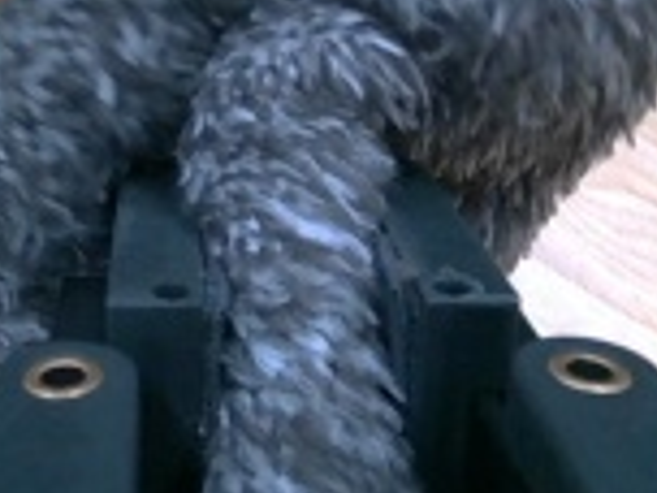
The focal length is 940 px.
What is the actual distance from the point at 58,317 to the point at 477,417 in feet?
0.120

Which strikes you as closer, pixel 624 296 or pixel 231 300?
pixel 231 300

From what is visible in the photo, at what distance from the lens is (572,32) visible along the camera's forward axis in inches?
3.49

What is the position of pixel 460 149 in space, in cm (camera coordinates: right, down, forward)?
(1.3, -1.0, 9.5)

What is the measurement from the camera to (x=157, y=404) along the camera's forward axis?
0.075 m

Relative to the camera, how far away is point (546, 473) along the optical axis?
67 mm

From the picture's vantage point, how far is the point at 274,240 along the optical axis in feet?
0.267

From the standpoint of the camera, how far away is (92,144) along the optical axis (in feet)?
0.281

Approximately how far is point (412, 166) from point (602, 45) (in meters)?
0.021

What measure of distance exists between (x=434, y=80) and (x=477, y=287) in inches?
0.83

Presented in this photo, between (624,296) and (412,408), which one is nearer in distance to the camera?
(412,408)

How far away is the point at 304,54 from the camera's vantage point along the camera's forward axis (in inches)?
3.35

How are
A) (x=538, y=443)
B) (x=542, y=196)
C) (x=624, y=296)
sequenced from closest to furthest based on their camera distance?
1. (x=538, y=443)
2. (x=542, y=196)
3. (x=624, y=296)

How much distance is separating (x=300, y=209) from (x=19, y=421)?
0.031 metres

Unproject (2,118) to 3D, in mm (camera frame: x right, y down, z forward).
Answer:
(-30, -12, 83)

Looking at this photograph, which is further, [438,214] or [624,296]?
[624,296]

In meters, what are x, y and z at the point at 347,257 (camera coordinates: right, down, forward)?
(0.001, 0.001, 0.082)

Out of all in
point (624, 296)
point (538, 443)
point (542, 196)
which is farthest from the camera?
point (624, 296)

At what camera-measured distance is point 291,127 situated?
0.085m

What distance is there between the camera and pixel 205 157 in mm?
86

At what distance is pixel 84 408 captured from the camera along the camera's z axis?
0.213ft
